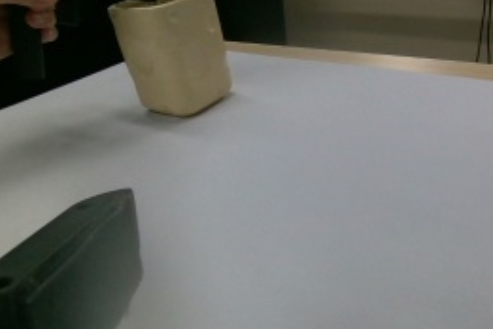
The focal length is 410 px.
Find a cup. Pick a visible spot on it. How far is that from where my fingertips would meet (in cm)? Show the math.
Where the fingertips would meet: pixel (332, 199), depth ≈ 11.2 cm
Cup: pixel (169, 31), depth ≈ 36.6 cm
Ahead = object depth - fingertip depth = 36.6 - 11.2 = 25.4 cm
Right of the fingertips ≈ -12.6 cm
Down from the fingertips ≈ -13.5 cm
Total distance = sqrt(ahead^2 + right^2 + down^2) = sqrt(25.4^2 + (-12.6)^2 + (-13.5)^2) = 31.4 cm
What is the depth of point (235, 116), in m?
0.401
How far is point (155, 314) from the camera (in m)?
0.209
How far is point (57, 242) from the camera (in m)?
0.067
